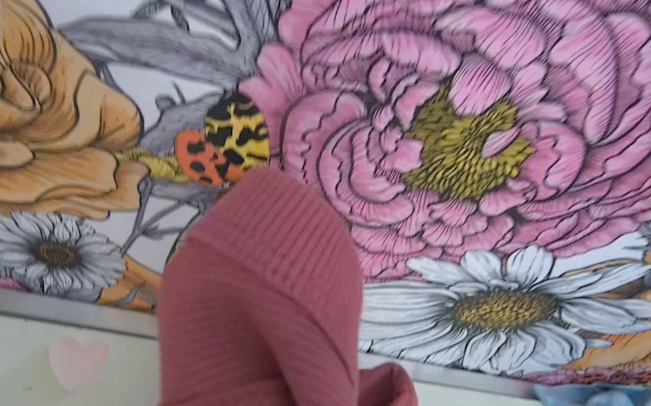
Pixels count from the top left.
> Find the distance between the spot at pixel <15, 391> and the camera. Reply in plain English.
The spot at pixel <15, 391> appears at a camera distance of 404 millimeters.
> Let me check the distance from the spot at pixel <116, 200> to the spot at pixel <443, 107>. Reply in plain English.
The Euclidean distance from the spot at pixel <116, 200> to the spot at pixel <443, 107> measures 268 millimeters.
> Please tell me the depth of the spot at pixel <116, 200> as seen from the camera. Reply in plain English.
The estimated depth of the spot at pixel <116, 200> from the camera is 369 millimeters.
